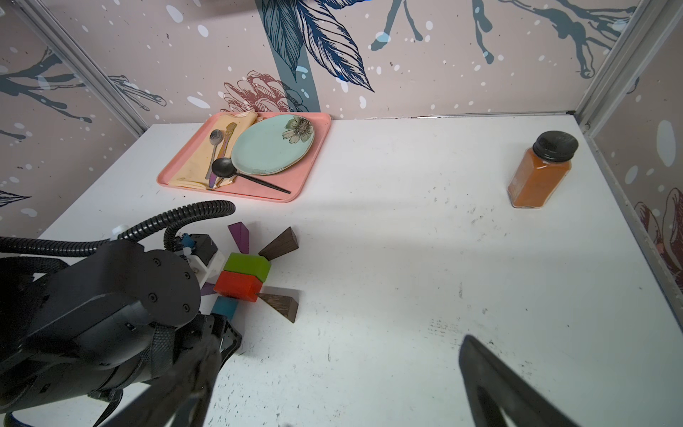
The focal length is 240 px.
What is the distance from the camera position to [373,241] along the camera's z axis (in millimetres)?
389

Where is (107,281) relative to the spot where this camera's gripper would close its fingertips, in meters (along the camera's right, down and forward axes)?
(-0.138, -0.012, 0.046)

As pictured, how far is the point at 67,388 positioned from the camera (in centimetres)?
16.1

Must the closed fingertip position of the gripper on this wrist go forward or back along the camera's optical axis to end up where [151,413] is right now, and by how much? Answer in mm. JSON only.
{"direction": "back", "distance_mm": 33}

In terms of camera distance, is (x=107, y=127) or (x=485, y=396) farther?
(x=107, y=127)

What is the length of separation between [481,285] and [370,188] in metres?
0.23

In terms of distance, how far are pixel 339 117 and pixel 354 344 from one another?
0.50 meters

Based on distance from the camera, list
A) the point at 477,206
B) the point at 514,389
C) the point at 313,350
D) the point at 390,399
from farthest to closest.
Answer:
1. the point at 477,206
2. the point at 313,350
3. the point at 390,399
4. the point at 514,389

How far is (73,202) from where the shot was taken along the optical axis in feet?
2.17

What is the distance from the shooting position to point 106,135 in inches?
28.45

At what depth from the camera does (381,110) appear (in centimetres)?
58.8

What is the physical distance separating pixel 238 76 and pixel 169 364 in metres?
0.60

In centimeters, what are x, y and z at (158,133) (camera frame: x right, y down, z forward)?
(-55.2, -22.1, 72.6)

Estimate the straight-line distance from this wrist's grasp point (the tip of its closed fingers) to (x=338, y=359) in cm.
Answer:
24.2

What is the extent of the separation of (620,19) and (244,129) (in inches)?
28.79

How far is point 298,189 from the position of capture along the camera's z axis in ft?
1.55

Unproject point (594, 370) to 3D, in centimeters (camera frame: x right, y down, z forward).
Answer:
(27.2, 15.8, 25.5)

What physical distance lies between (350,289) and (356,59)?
0.45 metres

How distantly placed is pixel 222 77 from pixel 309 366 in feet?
2.15

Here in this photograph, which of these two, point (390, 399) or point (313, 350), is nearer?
point (390, 399)

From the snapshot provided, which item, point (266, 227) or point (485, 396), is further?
point (266, 227)

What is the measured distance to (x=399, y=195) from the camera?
0.43m

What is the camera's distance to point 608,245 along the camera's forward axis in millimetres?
321

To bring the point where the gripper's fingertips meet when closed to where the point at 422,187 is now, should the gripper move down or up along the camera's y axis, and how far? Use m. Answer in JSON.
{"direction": "up", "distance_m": 0.091}

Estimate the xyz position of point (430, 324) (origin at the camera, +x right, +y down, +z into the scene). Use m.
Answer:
(0.117, 0.135, 0.306)

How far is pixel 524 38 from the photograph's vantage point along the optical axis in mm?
429

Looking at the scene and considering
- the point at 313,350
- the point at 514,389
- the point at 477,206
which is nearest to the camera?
the point at 514,389
